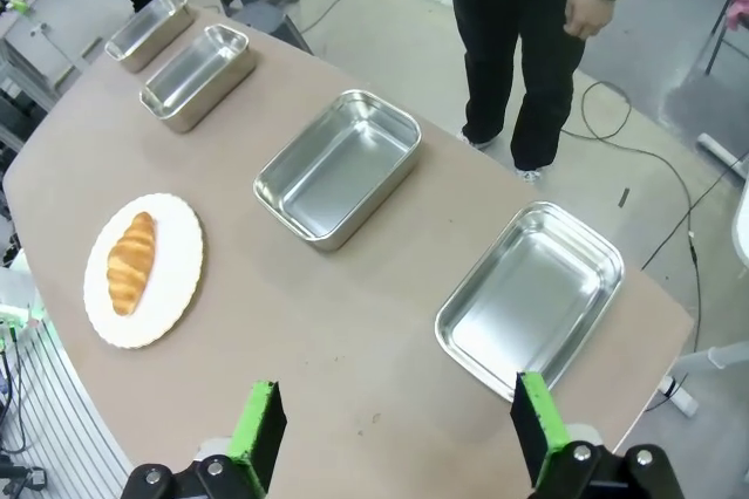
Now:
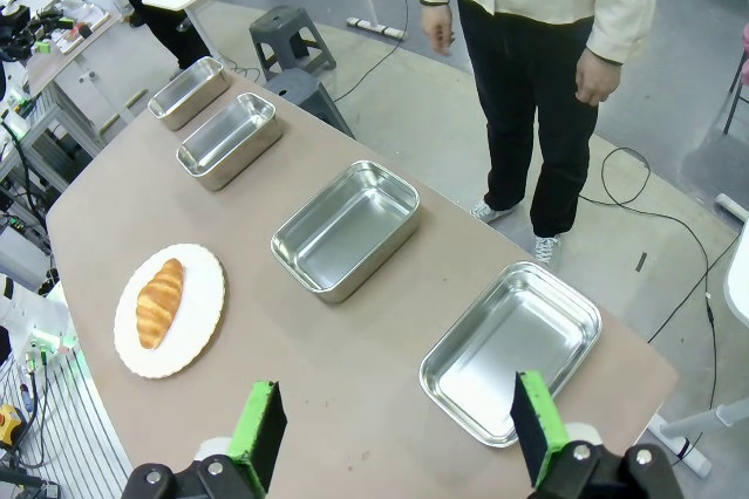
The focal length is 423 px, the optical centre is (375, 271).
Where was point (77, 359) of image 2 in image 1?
[48, 331]
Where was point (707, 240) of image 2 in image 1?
[689, 179]
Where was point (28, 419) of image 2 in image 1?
[5, 402]
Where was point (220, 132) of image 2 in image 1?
[187, 70]
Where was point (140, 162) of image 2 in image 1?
[99, 109]
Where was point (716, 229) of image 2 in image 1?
[698, 168]
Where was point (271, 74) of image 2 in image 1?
[231, 10]
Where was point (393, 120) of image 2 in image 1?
[362, 51]
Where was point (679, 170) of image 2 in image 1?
[660, 107]
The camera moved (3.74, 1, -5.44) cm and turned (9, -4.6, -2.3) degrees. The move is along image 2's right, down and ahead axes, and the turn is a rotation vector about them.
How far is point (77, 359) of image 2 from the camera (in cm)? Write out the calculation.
In image 1: (48, 331)
Lens distortion: too large to triangulate
Estimated depth ≈ 78.1 cm
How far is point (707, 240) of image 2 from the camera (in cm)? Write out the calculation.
In image 1: (689, 179)
Lens distortion: too large to triangulate
Estimated depth ≈ 127.4 cm
